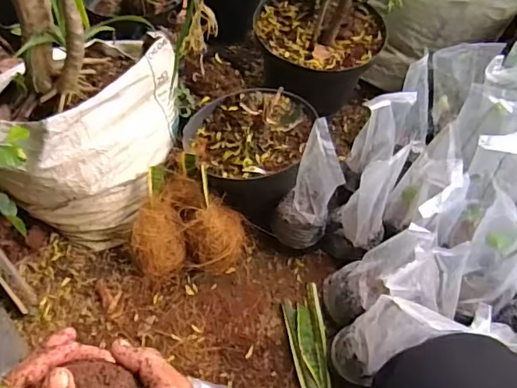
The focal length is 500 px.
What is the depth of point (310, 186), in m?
0.76
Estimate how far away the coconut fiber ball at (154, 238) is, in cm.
84.9
